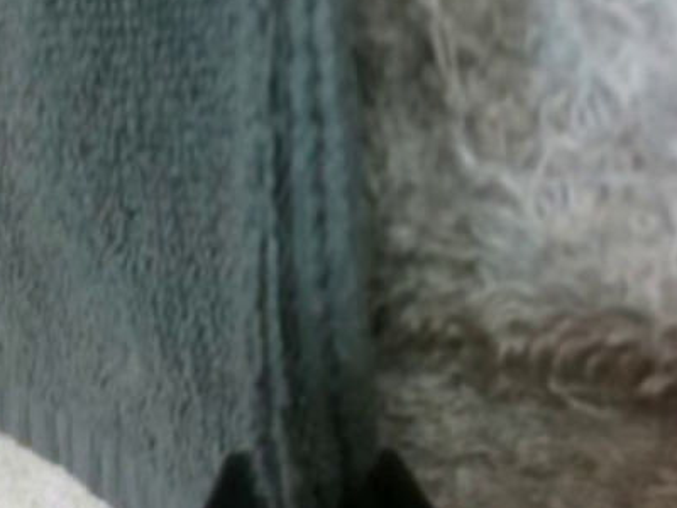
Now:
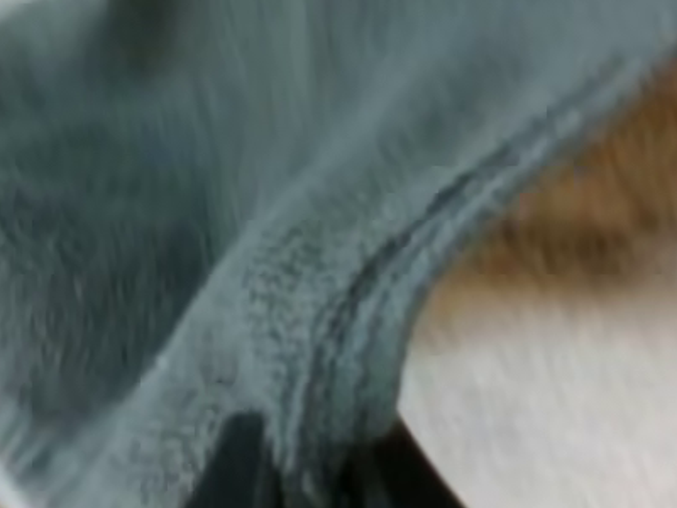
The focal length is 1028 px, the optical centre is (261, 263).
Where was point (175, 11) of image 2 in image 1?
out of view
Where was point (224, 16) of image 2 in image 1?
out of view
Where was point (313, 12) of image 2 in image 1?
out of view
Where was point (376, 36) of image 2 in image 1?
out of view
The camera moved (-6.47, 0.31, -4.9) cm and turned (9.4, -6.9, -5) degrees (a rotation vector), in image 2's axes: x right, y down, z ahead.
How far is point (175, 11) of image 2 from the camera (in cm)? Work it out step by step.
Match in image 1: out of view, so can't triangulate
Depth by eye ≈ 32.0 cm
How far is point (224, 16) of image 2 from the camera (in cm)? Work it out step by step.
Match in image 1: out of view, so can't triangulate
Depth by eye ≈ 30.6 cm
